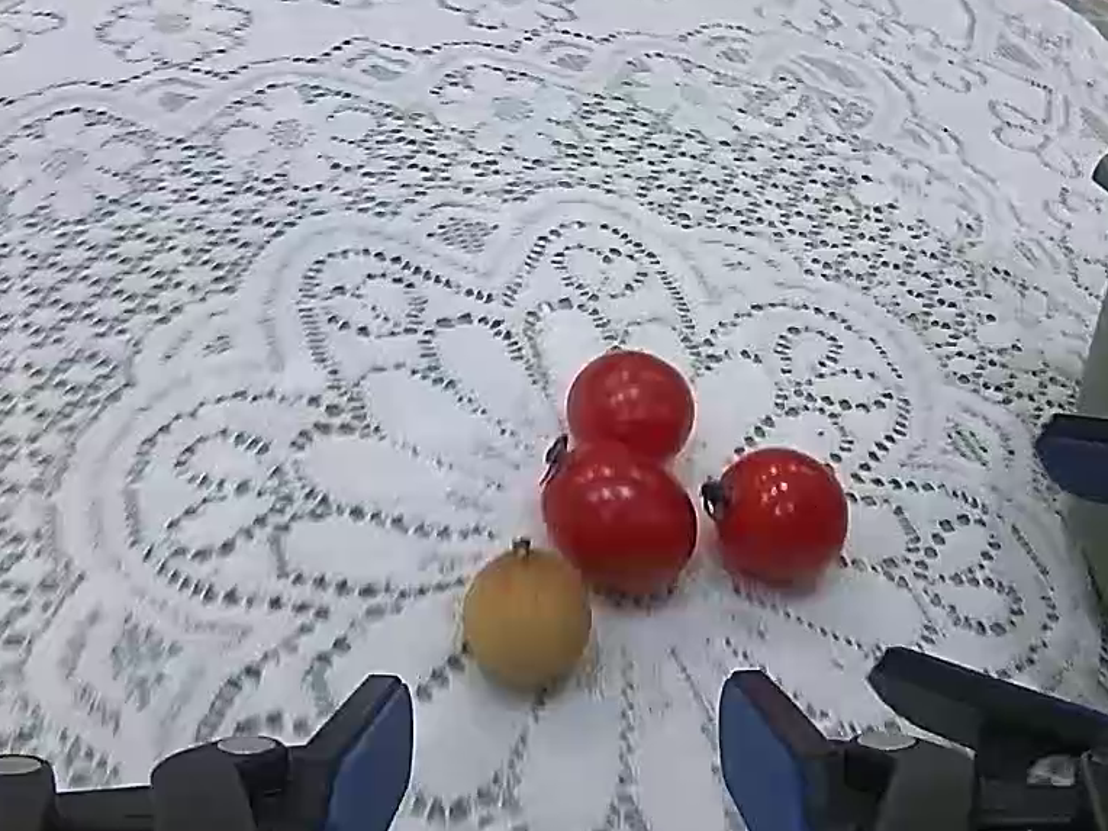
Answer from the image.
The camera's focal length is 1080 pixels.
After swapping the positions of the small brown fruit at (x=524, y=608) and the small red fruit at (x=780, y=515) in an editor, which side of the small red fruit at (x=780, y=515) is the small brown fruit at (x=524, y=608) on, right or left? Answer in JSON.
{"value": "right"}
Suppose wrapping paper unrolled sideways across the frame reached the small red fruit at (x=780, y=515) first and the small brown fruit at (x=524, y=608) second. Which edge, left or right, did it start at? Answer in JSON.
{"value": "right"}
